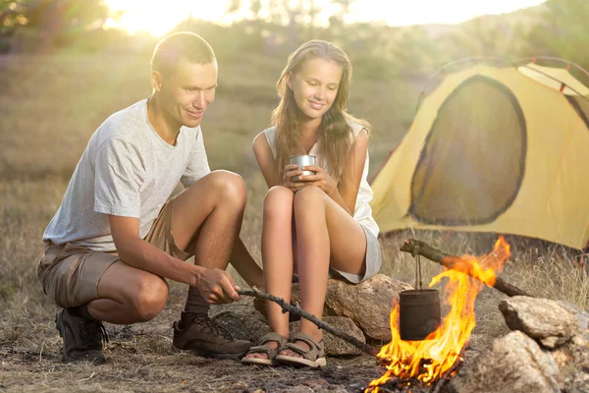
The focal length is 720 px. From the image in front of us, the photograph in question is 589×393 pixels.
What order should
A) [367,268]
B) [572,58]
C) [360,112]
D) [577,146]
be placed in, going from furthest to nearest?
[360,112] > [572,58] > [577,146] > [367,268]

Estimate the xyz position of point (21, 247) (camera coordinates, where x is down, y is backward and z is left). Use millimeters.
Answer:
(440, -6273, 2377)

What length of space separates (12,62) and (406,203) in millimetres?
19907

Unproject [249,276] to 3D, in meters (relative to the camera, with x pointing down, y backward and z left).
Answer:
(0.44, -3.97, 0.25)

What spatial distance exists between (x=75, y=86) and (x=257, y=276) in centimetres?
1933

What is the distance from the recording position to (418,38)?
39500 millimetres

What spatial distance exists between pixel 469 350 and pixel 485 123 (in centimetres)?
382

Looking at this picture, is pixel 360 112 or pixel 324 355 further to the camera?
pixel 360 112

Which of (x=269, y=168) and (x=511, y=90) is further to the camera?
(x=511, y=90)

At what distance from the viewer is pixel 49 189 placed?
32.6 feet

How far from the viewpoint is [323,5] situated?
35344mm

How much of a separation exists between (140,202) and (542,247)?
3.81m

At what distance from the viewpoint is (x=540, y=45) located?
1567 centimetres

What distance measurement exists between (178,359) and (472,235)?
3.52 metres

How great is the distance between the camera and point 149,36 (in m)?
30.2

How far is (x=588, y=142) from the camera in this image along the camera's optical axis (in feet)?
19.3

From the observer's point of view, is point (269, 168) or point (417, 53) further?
point (417, 53)

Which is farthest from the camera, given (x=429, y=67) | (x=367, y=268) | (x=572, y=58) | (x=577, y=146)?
(x=429, y=67)

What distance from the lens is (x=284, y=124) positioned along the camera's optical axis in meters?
4.06

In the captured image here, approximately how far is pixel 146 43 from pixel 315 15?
9.69m

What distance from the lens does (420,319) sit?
117 inches

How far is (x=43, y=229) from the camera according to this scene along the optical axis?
7109 mm

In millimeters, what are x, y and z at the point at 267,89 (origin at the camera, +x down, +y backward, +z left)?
(-3667, -24844, 930)
